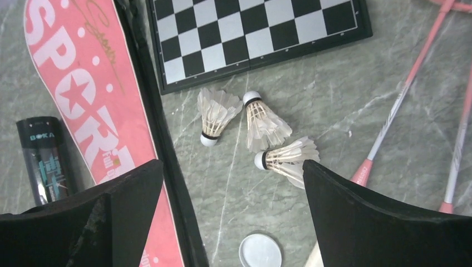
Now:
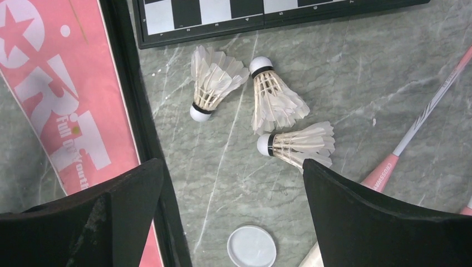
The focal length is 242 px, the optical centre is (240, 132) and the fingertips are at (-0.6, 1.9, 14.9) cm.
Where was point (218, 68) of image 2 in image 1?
[216, 103]
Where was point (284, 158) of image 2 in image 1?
[276, 170]
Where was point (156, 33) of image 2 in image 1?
[172, 82]
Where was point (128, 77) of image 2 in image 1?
[154, 116]
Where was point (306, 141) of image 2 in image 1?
[289, 153]
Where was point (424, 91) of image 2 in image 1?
[388, 104]
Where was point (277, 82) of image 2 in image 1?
[263, 108]
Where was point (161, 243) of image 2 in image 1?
[184, 255]
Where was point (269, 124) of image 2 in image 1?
[263, 144]
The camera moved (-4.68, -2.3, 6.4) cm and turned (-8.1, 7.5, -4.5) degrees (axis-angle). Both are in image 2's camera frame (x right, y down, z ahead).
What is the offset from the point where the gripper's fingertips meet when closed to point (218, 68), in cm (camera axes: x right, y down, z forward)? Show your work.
In image 1: (216, 103)
Lens distortion: small
With the camera's turn undone = (216, 103) rotated by (8.1, -7.5, 4.5) degrees = (186, 63)
Disparity in x = 186 - 218 = -32 px
Pixels from centre = 186 - 240 = -54 px
Depth = (focal length * move right - pixels from centre * move ahead) / disparity = (242 * (-4.68) - (-54) * 6.4) / (-32) = (-1132.56 - (-345.6)) / (-32) = -786.96 / (-32) = 24.6 cm
Right of the camera = (x - centre x) * depth / focal length = (218 - 240) * 24.6 / 242 = -2.2 cm
Down from the camera = (y - centre y) * depth / focal length = (68 - 132) * 24.6 / 242 = -6.5 cm
Offset = (right, down, depth) - fingertips = (-2.2, -6.5, 24.6) - (-0.6, 1.9, 14.9) = (-1.6, -8.4, 9.7) cm
If I closed now, would that point be between the fingertips? no
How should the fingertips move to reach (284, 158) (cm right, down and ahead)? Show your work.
In image 1: (276, 170)
Lens distortion: small
With the camera's turn undone = (276, 170) rotated by (8.1, -7.5, 4.5) degrees = (242, 137)
Disparity in x = 242 - 284 = -42 px
Pixels from centre = 242 - 240 = 2 px
Depth = (focal length * move right - pixels from centre * move ahead) / disparity = (242 * (-4.68) - 2 * 6.4) / (-42) = (-1132.56 - 12.8) / (-42) = -1145.36 / (-42) = 27.3 cm
Right of the camera = (x - centre x) * depth / focal length = (284 - 240) * 27.3 / 242 = 5.0 cm
Down from the camera = (y - centre y) * depth / focal length = (158 - 132) * 27.3 / 242 = 2.9 cm
Offset = (right, down, depth) - fingertips = (5.0, 2.9, 27.3) - (-0.6, 1.9, 14.9) = (5.6, 1.0, 12.4) cm
If I closed now, would that point be between the fingertips? no
